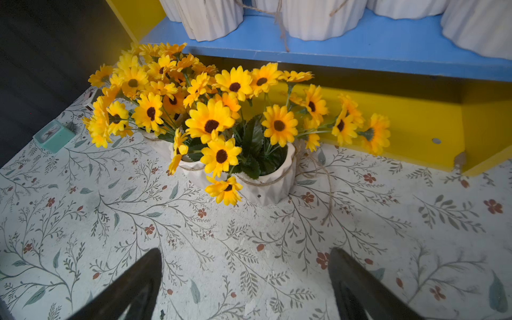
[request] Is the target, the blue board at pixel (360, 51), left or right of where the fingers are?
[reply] right
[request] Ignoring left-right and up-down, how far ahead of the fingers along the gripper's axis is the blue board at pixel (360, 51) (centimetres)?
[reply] 14.7 cm
